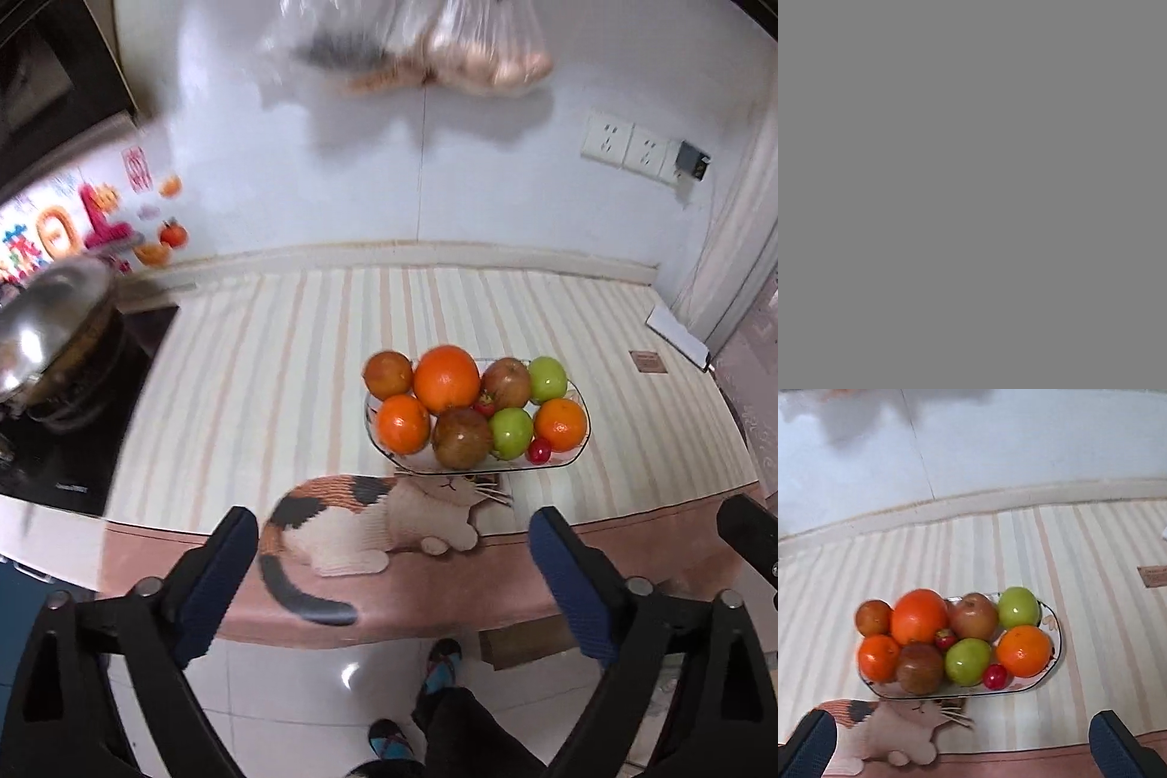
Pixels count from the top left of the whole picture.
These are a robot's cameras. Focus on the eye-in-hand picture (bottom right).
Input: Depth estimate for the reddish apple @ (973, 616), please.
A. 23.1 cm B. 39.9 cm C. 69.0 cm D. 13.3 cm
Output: B.
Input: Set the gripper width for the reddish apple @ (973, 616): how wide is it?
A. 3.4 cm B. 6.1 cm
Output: B.
